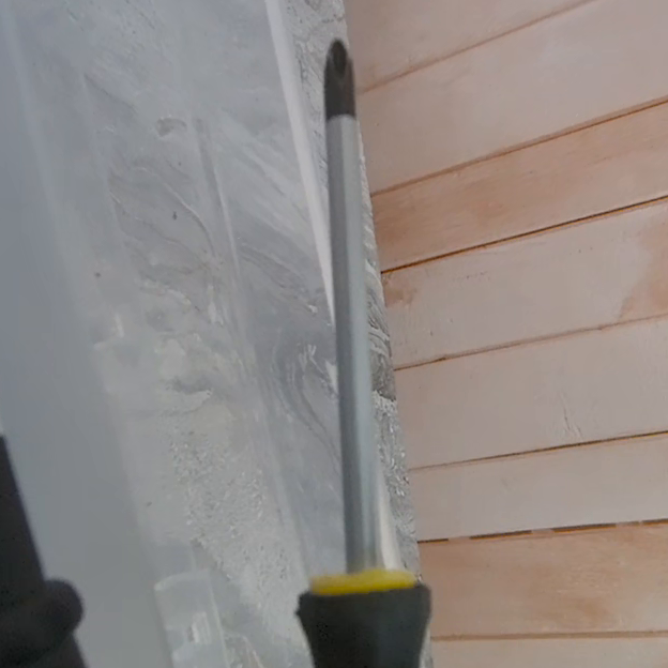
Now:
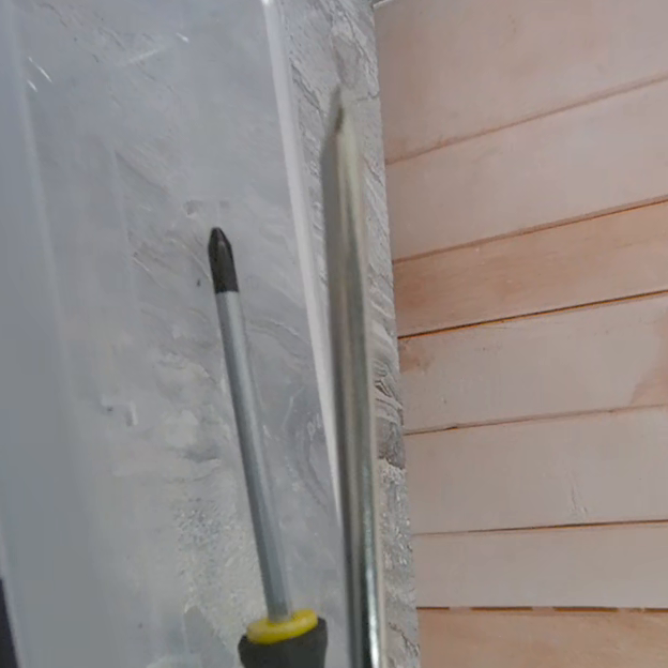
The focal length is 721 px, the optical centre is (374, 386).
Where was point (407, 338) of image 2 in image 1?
[389, 272]
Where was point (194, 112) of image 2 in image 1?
[155, 31]
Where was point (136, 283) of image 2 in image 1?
[109, 209]
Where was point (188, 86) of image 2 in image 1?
[147, 2]
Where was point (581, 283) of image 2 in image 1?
[563, 200]
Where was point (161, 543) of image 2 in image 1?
[156, 476]
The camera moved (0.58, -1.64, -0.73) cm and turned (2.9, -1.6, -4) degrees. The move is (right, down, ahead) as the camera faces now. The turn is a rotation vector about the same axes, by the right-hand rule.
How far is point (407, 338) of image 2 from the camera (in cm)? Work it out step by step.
Match in image 1: (389, 272)
Lens distortion: small, but non-square pixels can throw off triangulation
Depth ≈ 54.2 cm
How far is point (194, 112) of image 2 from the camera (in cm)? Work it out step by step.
Match in image 1: (155, 31)
Lens distortion: small, but non-square pixels can throw off triangulation
Depth ≈ 31.5 cm
